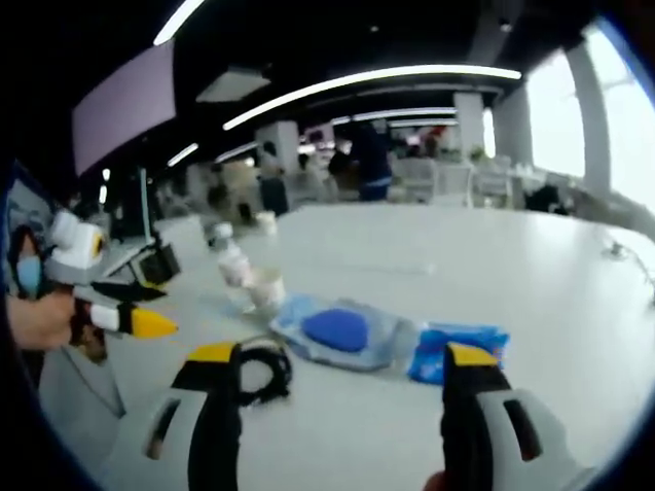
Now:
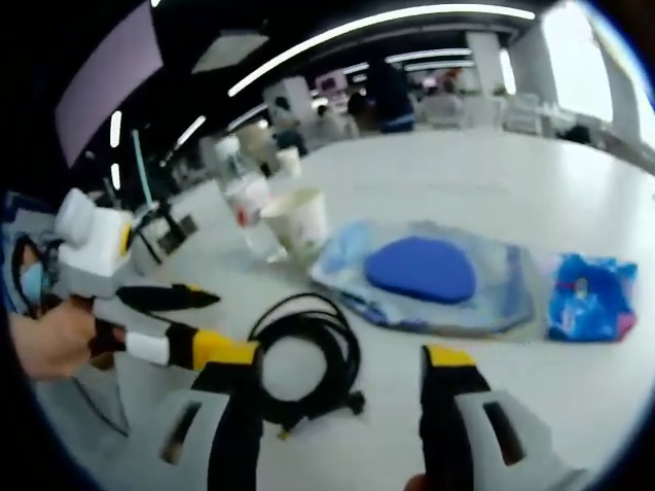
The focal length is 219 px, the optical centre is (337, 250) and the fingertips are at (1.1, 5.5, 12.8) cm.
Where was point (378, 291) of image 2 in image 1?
[308, 340]
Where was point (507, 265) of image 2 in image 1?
[392, 331]
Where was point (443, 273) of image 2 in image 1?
[348, 333]
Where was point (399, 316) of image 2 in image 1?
[317, 355]
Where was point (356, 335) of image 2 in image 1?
[291, 362]
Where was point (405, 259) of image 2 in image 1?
[328, 323]
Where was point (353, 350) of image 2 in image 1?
[288, 369]
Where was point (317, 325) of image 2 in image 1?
[270, 354]
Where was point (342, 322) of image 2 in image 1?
[284, 355]
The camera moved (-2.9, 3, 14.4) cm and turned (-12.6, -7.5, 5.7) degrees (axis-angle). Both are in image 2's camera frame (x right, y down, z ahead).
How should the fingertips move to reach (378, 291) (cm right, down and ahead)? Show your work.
In image 1: (308, 340)
Lens distortion: too large to triangulate
Depth ≈ 19.6 cm
Right of the camera ≈ 3.8 cm
Down from the camera ≈ 3.8 cm
From the fingertips = (right, down, depth) − fingertips = (3.8, 3.8, 19.6) − (1.1, 5.5, 12.8) = (2.7, -1.7, 6.8) cm
Would closing now pinch that exact spot? no
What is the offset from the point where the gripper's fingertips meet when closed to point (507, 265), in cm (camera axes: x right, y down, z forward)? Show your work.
In image 1: (392, 331)
Lens distortion: too large to triangulate
Depth ≈ 15.7 cm
Right of the camera ≈ 15.7 cm
Down from the camera ≈ 1.4 cm
From the fingertips = (right, down, depth) − fingertips = (15.7, 1.4, 15.7) − (1.1, 5.5, 12.8) = (14.6, -4.1, 2.9) cm
Would closing now pinch that exact spot? no
